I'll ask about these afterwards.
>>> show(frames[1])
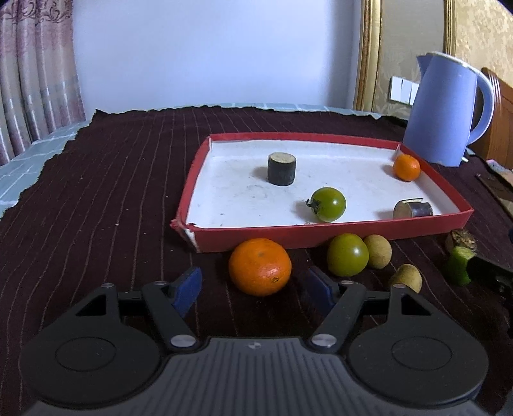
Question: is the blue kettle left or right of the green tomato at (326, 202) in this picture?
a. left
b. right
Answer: b. right

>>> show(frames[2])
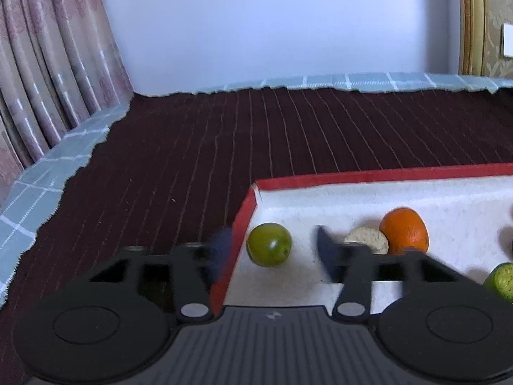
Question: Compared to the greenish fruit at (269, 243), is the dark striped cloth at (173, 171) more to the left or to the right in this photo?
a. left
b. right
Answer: a. left

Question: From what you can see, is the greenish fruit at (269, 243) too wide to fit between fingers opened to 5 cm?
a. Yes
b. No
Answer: b. No

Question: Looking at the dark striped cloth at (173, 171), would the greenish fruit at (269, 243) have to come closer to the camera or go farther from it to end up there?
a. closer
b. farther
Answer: b. farther

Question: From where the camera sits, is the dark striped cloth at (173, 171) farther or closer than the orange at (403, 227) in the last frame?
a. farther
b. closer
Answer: a. farther

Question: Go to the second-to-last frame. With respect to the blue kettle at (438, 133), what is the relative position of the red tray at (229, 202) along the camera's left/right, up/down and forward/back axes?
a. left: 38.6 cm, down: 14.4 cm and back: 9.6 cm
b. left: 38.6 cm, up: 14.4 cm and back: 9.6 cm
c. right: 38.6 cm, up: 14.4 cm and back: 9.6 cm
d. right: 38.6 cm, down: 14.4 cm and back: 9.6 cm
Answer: a. left: 38.6 cm, down: 14.4 cm and back: 9.6 cm

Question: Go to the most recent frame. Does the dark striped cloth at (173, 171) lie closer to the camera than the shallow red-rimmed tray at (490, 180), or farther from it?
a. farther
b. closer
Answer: a. farther

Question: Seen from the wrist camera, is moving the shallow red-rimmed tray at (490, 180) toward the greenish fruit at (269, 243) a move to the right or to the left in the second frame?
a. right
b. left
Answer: b. left

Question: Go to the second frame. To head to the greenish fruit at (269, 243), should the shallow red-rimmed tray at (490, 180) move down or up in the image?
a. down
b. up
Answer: a. down

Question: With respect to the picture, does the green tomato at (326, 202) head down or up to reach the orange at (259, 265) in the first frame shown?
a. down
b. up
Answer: a. down

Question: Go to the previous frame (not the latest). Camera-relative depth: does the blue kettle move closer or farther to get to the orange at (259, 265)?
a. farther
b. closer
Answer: b. closer

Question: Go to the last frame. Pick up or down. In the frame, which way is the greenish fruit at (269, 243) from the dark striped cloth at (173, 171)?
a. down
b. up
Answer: a. down

